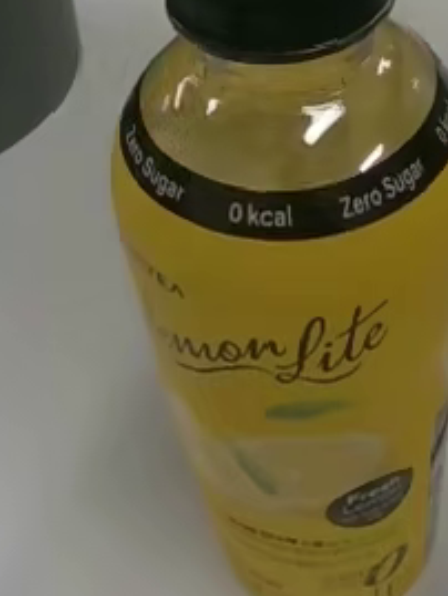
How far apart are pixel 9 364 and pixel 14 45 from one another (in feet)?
0.44

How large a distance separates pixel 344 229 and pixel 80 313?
0.710 ft

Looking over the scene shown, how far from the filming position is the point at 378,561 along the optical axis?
217 millimetres

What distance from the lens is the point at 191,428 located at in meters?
0.18

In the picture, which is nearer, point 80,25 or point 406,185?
point 406,185

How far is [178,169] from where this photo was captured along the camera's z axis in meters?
0.13

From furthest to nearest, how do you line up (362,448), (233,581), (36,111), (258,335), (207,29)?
(36,111) → (233,581) → (362,448) → (258,335) → (207,29)

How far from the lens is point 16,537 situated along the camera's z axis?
0.28m

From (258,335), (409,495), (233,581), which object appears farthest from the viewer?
(233,581)

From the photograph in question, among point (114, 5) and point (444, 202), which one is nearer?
point (444, 202)

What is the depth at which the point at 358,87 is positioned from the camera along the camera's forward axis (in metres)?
0.12

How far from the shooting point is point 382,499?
0.620 ft

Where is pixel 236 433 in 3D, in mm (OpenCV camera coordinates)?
(3, 25, 167)

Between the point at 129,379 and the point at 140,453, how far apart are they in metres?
0.03

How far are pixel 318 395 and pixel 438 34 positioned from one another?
0.982 ft

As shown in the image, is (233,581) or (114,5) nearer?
(233,581)

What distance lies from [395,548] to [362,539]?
18mm

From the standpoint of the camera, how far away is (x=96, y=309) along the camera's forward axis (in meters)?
0.33

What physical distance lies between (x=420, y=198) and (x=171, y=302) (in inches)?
1.68

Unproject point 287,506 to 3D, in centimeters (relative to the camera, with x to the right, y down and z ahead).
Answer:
(1.4, 4.3, 18.8)

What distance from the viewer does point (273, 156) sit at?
0.397 feet

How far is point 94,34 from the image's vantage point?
432 mm

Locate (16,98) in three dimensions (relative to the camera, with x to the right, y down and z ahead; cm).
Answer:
(-8.9, -8.6, 37.6)
